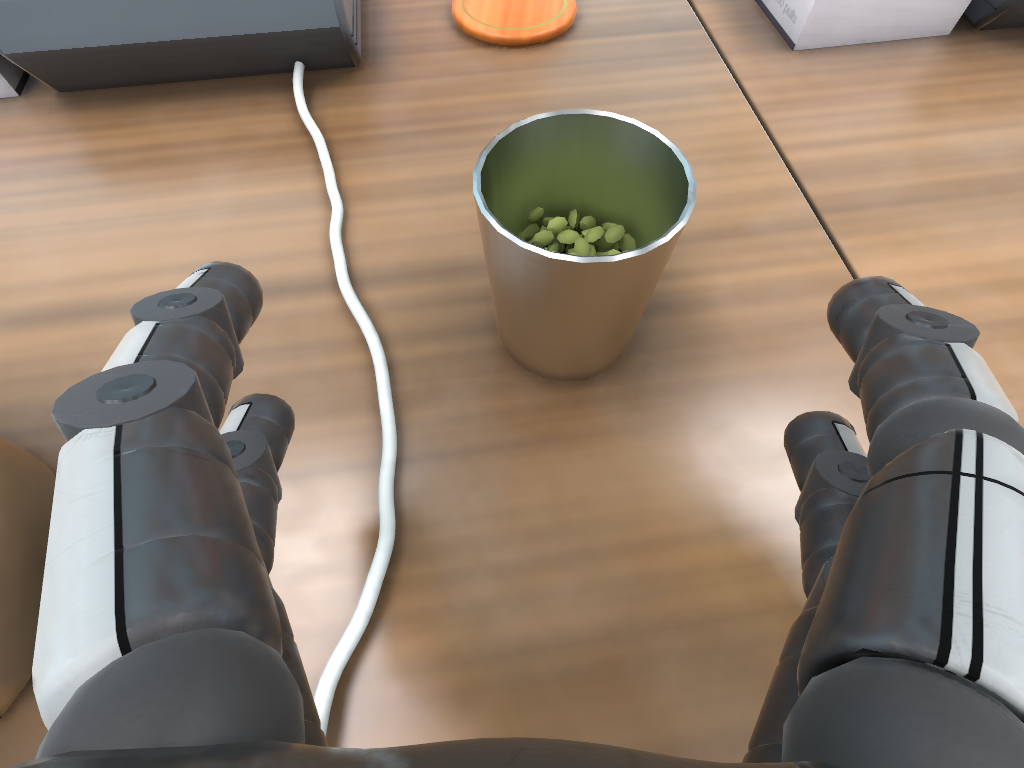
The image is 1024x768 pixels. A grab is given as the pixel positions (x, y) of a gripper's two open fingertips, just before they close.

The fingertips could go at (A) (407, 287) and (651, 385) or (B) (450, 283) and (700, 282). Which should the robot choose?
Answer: B

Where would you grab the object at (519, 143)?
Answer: [[461, 277], [679, 304]]

